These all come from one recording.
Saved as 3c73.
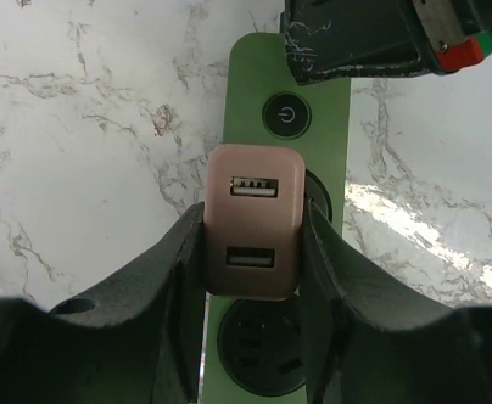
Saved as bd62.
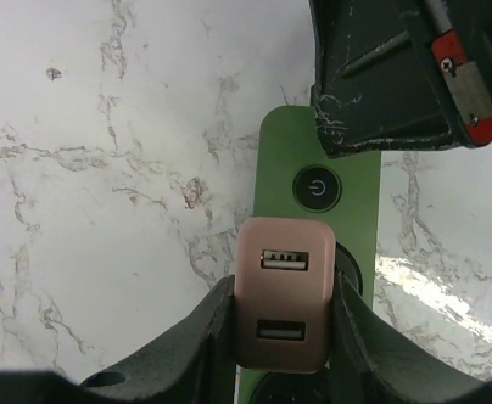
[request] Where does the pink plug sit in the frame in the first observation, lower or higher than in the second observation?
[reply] Higher.
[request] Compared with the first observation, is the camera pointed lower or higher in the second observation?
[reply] Higher.
